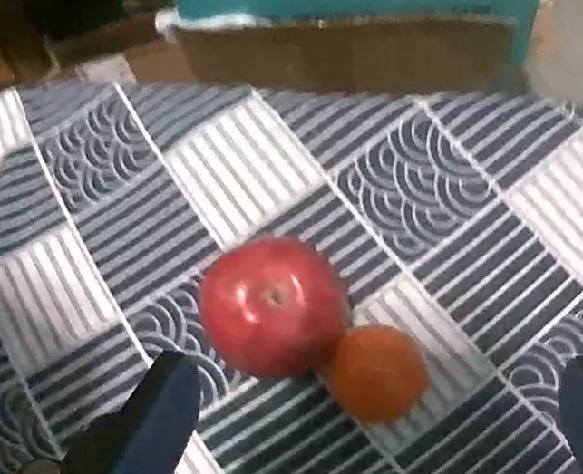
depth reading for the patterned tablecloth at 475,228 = 0.303m.
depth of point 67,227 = 0.336m.
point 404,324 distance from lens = 0.290m.
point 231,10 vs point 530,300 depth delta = 0.198m.
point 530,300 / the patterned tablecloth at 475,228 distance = 0.052m.
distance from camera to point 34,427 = 0.280m.
